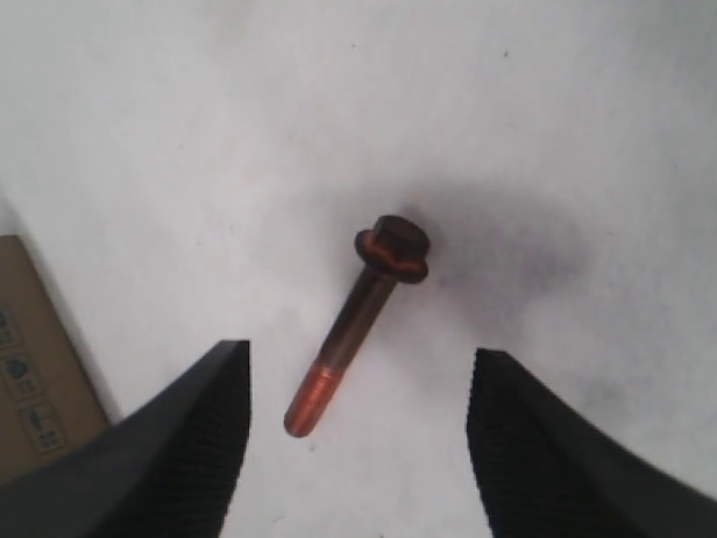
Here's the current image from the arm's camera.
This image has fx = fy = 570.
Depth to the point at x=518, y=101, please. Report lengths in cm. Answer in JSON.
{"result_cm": 14.0}
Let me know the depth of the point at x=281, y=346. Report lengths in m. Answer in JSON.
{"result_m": 0.182}
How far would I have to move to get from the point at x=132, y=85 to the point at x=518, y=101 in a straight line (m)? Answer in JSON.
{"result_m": 0.148}
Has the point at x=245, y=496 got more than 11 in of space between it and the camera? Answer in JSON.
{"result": false}
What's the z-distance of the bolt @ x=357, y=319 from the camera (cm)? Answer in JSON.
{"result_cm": 14.8}
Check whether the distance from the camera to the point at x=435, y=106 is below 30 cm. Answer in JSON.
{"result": true}
